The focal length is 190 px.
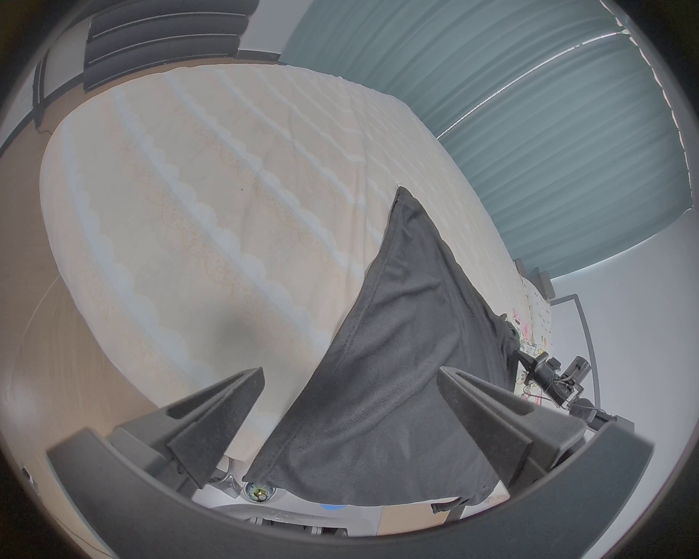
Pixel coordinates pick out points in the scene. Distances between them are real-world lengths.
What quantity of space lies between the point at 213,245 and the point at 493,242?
1045 millimetres

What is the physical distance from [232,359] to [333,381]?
3.04 inches

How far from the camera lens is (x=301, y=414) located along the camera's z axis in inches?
4.71

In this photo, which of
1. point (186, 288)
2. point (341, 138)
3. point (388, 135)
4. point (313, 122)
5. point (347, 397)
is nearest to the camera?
point (186, 288)

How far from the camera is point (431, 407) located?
0.190 metres

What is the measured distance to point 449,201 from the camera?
49.7 cm

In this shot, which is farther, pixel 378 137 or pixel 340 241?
pixel 378 137

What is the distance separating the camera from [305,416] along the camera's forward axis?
0.120m

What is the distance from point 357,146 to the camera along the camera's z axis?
11.07 inches

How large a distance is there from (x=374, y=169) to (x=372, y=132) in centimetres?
16.5

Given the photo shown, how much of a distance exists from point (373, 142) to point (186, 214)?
0.372m

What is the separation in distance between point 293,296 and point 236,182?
117 millimetres

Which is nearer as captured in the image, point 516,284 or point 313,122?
point 313,122

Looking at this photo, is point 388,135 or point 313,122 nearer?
point 313,122

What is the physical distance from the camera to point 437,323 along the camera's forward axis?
0.244m

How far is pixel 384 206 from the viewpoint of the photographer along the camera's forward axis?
0.267 meters

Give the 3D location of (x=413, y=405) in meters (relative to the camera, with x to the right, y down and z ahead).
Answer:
(0.069, 0.134, 0.174)

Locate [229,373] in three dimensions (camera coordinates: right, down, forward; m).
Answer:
(-0.078, 0.062, 0.105)

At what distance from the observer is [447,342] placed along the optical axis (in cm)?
24.7

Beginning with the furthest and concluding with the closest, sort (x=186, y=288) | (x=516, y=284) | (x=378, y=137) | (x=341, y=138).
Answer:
(x=516, y=284)
(x=378, y=137)
(x=341, y=138)
(x=186, y=288)

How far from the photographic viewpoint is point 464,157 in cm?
112.4

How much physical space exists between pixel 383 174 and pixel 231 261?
285 mm

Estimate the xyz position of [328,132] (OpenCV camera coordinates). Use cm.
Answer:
(-3.2, -23.8, 25.8)
